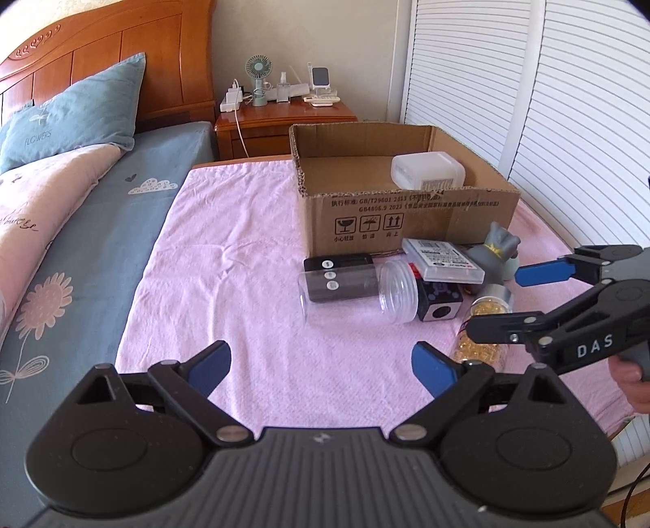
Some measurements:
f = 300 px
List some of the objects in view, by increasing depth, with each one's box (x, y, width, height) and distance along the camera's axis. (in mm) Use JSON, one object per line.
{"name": "glass spice bottle", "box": [452, 284, 62, 88], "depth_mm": 224}
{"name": "clear plastic case", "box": [402, 238, 83, 46], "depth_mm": 239}
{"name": "gray figurine", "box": [464, 222, 57, 72], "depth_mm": 256}
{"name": "cardboard box", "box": [290, 123, 230, 134], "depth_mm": 265}
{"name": "black box", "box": [303, 253, 76, 50], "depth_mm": 282}
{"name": "white plastic container", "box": [391, 151, 75, 40], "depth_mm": 349}
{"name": "wooden nightstand", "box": [214, 98, 144, 62], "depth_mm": 893}
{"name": "white power strip", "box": [220, 84, 23, 28], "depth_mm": 953}
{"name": "white power strip", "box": [265, 83, 45, 18], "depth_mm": 1059}

